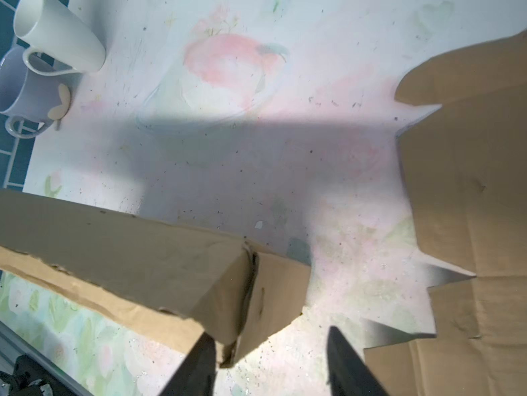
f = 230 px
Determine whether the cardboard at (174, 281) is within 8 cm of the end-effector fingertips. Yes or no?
Yes
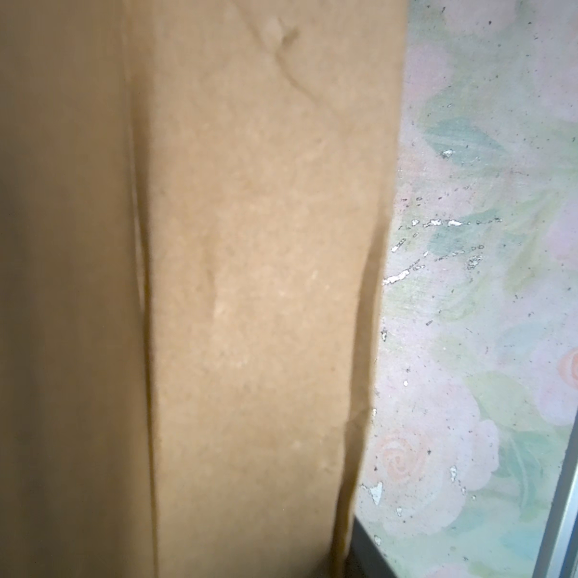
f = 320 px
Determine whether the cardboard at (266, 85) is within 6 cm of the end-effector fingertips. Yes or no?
No
